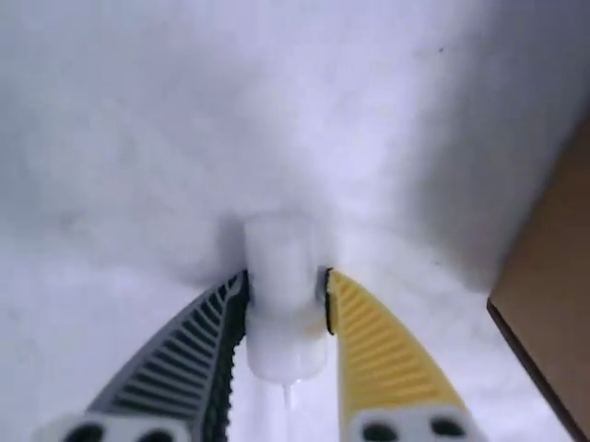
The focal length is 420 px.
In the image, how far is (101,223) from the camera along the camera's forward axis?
11.5 centimetres

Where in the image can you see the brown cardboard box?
(553, 305)

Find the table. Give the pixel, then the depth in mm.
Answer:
(138, 110), 104 mm

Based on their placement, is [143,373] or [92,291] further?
[92,291]

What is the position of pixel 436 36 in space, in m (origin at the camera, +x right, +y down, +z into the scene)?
(0.034, -0.045, 0.101)

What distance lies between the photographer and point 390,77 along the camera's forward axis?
0.340 feet

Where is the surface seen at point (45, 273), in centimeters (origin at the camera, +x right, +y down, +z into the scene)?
(-7.2, 1.4, 12.0)

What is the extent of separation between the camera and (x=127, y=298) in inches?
4.93

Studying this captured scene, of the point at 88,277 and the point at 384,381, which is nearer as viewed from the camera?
the point at 384,381

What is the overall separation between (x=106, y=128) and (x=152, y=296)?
0.05 meters

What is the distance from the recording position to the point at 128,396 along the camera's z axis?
80 mm

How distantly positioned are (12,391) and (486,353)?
15.7cm

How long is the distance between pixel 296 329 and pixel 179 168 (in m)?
0.06

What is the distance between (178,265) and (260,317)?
0.03m

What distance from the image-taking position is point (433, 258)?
4.91 inches

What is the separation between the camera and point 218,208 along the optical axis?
0.12 m

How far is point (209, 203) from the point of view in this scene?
0.12 metres

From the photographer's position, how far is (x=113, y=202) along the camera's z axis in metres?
0.11

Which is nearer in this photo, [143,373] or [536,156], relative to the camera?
[143,373]
